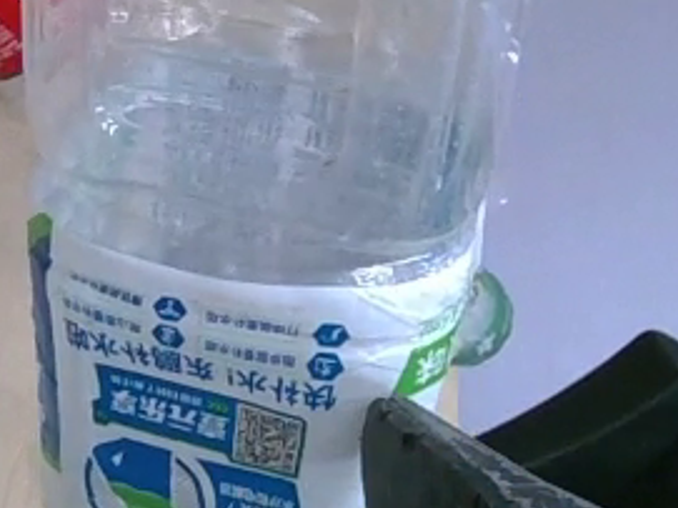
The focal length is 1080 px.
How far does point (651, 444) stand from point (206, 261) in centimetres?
13.6

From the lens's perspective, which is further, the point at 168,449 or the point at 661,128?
the point at 661,128

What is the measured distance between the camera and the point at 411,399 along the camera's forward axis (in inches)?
6.21

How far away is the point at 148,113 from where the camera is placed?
142mm

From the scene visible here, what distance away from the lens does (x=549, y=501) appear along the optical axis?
4.36 inches

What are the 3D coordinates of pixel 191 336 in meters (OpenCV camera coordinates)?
(-0.021, 0.011, 0.149)

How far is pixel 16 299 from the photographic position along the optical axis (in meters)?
0.449

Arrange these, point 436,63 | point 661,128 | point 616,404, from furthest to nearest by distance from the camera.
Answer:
point 661,128 → point 616,404 → point 436,63

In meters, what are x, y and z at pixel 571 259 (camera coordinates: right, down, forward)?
(0.150, 0.003, 0.773)

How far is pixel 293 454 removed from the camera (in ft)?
0.517

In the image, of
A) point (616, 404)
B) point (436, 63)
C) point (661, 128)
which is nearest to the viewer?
point (436, 63)

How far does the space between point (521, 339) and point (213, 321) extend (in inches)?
26.02

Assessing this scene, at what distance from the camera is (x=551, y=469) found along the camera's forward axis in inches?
9.65

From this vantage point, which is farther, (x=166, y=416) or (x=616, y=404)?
(x=616, y=404)

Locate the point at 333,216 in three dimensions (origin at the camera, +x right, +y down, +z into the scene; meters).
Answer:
(-0.001, -0.005, 0.144)

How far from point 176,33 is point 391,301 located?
0.045m

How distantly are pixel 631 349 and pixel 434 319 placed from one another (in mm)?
114

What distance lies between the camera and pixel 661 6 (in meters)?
0.743

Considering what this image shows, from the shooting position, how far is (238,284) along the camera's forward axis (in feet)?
0.474

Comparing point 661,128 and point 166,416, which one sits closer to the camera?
point 166,416

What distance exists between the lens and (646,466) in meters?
0.247

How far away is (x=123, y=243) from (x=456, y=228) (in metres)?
0.045

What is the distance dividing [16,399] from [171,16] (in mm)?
345
